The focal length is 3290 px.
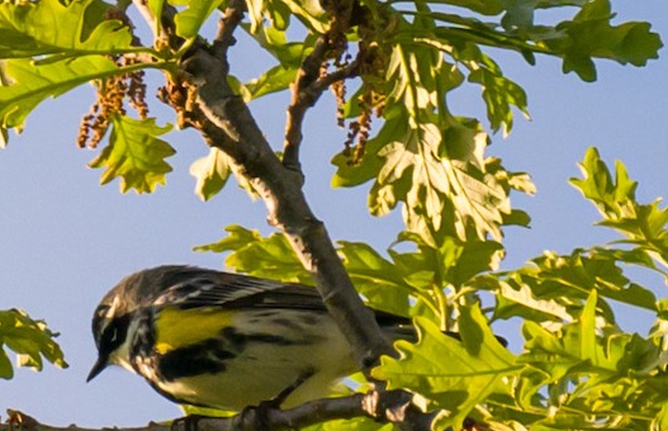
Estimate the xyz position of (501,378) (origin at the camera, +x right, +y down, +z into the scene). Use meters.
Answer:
(0.35, 0.34, 6.82)

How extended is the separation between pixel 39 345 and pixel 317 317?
2.82 metres

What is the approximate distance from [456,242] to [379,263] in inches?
19.0

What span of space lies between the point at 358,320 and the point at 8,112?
104 centimetres

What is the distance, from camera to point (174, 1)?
8011 millimetres

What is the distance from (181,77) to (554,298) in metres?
1.11

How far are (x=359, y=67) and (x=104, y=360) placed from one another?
6058 millimetres

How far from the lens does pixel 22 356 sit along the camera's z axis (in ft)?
34.1

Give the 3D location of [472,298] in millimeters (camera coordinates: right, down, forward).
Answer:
(374, 225, 8928)

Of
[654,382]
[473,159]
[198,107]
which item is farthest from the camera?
[473,159]

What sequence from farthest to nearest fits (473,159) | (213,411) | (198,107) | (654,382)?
(213,411) > (473,159) > (198,107) > (654,382)

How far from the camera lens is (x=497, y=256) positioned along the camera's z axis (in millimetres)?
9382

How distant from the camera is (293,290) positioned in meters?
13.2

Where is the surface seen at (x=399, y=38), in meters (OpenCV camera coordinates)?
(0.19, -0.50, 9.32)

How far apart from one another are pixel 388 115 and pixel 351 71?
1.31 m

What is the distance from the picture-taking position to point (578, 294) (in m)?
8.10

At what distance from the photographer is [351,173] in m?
10.2

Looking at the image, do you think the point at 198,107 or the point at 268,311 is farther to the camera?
the point at 268,311

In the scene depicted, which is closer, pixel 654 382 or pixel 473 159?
pixel 654 382

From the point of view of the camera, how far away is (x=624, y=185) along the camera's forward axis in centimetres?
773

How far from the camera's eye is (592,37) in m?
8.70

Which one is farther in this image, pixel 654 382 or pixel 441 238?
pixel 441 238

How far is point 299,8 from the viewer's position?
32.6ft
